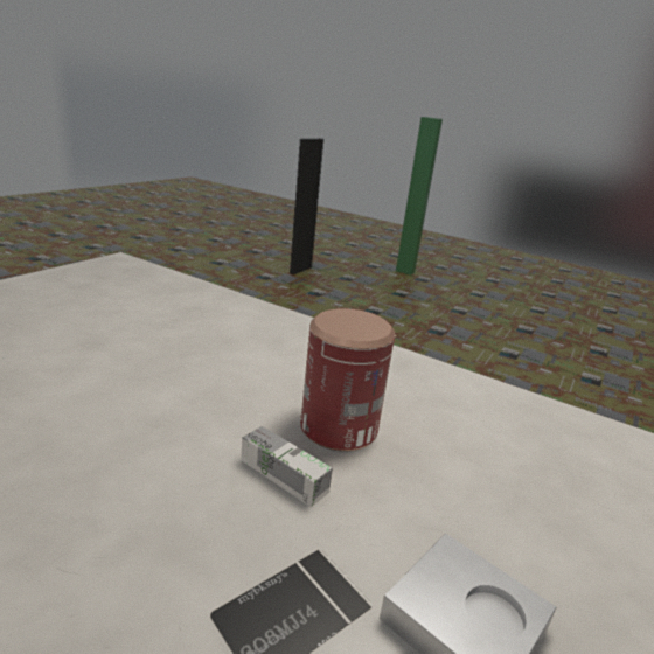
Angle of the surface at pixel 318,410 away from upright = 0°
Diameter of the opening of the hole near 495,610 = 35 mm
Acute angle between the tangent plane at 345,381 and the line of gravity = 0°
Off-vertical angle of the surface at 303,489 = 0°
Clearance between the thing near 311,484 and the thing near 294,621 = 40 mm
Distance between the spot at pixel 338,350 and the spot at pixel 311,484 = 105 mm
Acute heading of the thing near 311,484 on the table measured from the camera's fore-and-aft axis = 55°
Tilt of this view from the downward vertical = 66°
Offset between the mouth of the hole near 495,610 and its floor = 7 mm
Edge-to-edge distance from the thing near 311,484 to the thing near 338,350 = 37 mm
